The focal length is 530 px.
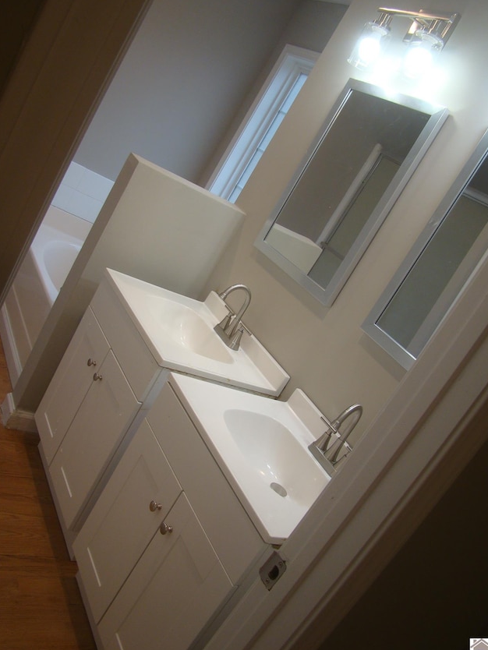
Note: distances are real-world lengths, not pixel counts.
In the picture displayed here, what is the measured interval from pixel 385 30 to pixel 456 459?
1.61 metres

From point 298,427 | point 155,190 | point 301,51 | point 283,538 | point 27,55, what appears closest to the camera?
point 27,55

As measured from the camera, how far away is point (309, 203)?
6.52 feet

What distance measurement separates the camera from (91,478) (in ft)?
5.79

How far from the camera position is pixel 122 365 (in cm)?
176

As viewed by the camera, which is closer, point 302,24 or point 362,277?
point 362,277

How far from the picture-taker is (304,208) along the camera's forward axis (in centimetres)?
201

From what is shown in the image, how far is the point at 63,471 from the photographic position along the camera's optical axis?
76.4 inches

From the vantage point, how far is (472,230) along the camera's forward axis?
1.41 m

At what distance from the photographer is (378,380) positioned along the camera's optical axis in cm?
157

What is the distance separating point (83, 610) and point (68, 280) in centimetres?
120

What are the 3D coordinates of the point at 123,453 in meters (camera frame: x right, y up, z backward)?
(-0.39, -0.41, -1.71)

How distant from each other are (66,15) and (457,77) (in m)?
1.65

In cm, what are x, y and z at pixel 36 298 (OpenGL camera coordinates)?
(-99, 13, -254)

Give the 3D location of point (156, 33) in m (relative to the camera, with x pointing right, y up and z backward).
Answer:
(-0.57, 1.88, -3.44)

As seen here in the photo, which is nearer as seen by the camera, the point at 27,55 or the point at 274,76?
the point at 27,55

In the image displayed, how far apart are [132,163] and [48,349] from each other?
2.76 feet

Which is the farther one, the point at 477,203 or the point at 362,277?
the point at 362,277

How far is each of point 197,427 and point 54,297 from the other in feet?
4.47

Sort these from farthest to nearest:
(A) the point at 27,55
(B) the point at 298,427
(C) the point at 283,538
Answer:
(B) the point at 298,427
(C) the point at 283,538
(A) the point at 27,55

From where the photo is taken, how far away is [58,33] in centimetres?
22

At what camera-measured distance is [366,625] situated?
36.0 inches

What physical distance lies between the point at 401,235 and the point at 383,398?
0.49 meters
